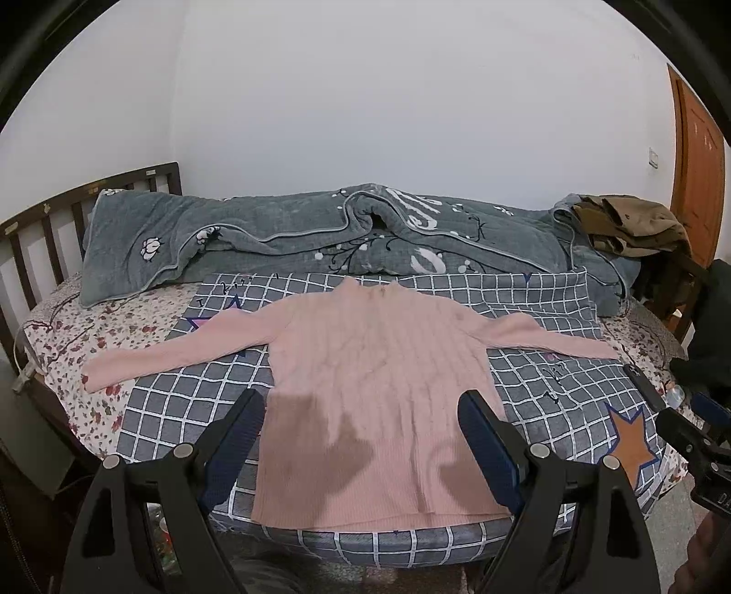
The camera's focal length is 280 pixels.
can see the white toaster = no
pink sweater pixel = column 379, row 366
